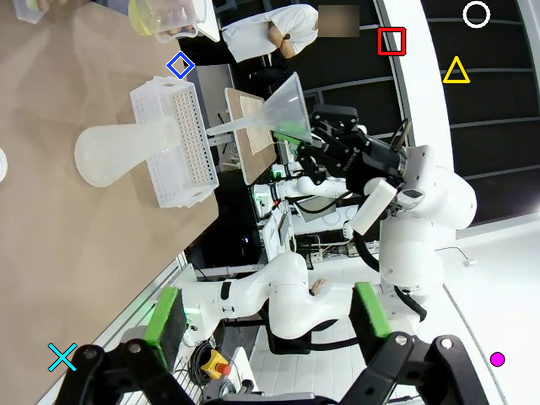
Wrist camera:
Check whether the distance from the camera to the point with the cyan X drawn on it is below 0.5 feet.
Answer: Nope.
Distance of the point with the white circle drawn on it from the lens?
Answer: 11.0 feet.
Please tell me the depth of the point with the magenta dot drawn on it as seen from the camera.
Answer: 6.7 feet.
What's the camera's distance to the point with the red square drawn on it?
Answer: 12.8 feet.
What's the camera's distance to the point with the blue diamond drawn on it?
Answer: 2.8 feet.
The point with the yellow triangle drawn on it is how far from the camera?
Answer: 12.1 feet.
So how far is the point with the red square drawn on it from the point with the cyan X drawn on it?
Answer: 16.3 feet.
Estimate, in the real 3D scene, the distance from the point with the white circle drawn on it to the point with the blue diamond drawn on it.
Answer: 16.8 feet.
